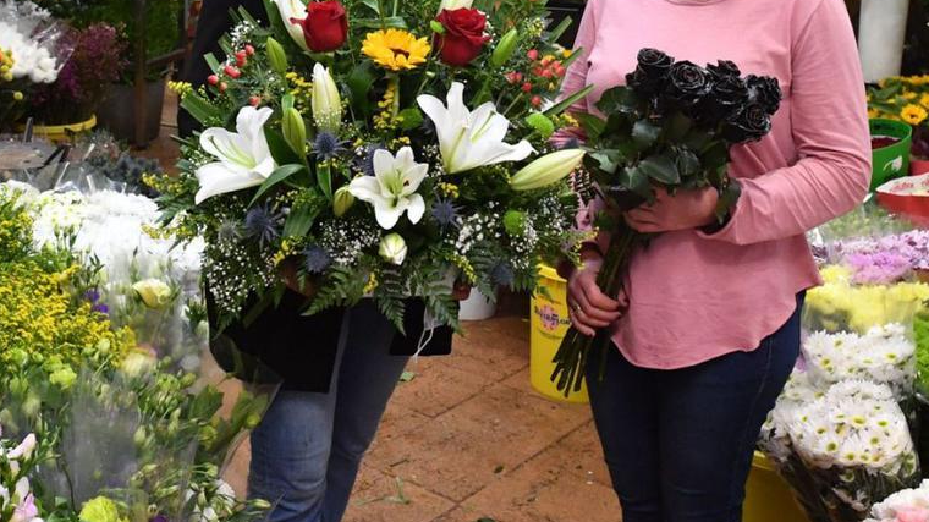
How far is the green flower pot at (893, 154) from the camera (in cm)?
362.7
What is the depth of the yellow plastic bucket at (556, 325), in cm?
393.6
